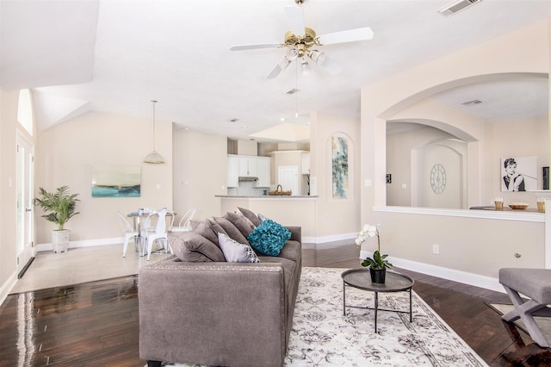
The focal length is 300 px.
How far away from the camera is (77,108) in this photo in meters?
5.54

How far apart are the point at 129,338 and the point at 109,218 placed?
4833mm

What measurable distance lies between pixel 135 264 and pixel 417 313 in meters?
4.01

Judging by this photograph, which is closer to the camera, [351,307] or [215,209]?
[351,307]

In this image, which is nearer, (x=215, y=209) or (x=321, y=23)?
(x=321, y=23)

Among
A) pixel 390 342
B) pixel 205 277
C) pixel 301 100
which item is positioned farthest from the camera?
pixel 301 100

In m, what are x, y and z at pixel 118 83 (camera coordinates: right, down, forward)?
(-2.42, -1.54, 4.64)

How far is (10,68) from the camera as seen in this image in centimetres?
313

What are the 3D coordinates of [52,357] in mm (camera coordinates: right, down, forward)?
(-1559, 1217, 2105)

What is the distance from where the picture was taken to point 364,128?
4.95 metres

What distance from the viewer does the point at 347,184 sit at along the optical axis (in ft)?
22.5

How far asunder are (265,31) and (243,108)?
3093 millimetres

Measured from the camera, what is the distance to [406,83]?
14.1 ft

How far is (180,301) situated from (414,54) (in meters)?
3.79

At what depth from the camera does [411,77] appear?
4234 mm

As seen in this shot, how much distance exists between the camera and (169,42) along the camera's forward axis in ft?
11.1

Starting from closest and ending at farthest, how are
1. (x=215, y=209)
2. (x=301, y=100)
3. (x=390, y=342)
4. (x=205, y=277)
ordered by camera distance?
1. (x=205, y=277)
2. (x=390, y=342)
3. (x=301, y=100)
4. (x=215, y=209)

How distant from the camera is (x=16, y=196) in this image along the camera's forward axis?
402cm

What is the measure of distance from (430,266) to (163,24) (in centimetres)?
437

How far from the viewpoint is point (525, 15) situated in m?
2.91

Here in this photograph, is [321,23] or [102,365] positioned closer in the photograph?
[102,365]

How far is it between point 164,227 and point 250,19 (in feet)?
11.9

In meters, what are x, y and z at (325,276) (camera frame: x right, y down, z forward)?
(0.65, 1.21, 3.95)
